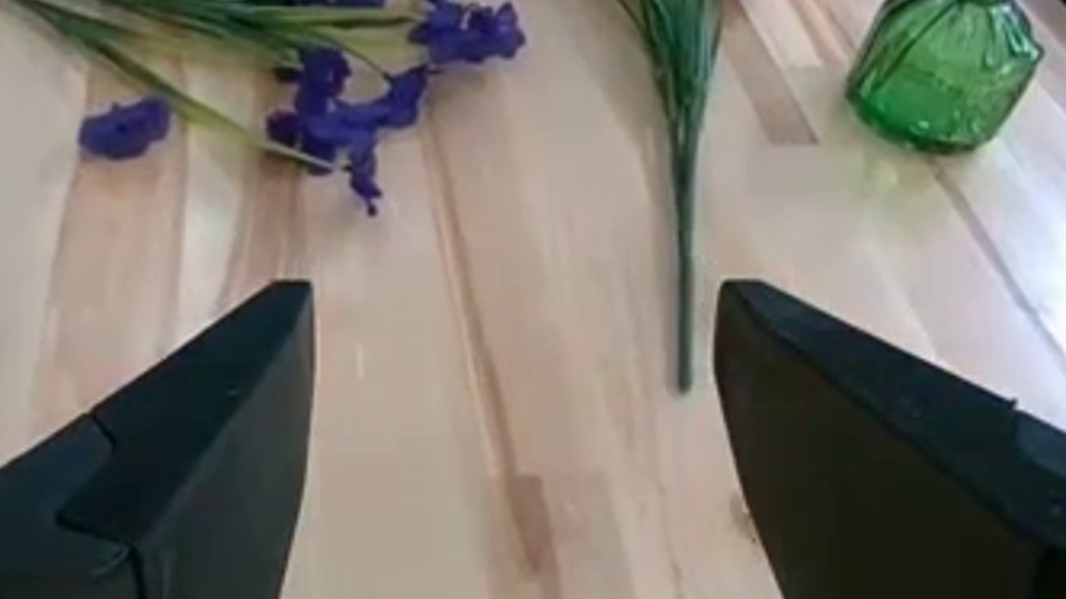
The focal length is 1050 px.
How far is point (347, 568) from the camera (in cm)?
29.0
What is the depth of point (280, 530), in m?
0.090
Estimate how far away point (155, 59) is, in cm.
43.9
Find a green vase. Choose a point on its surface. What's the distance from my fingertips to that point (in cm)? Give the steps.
Where the fingertips would meet: at (543, 331), depth: about 10.9 cm
Green vase: at (949, 56), depth: about 42.7 cm
Ahead = object depth - fingertip depth = 42.7 - 10.9 = 31.8 cm
Right of the fingertips: about 19.8 cm
Down from the fingertips: about -5.9 cm
Straight-line distance = sqrt(ahead^2 + right^2 + down^2) = sqrt(31.8^2 + 19.8^2 + (-5.9)^2) = 37.9 cm
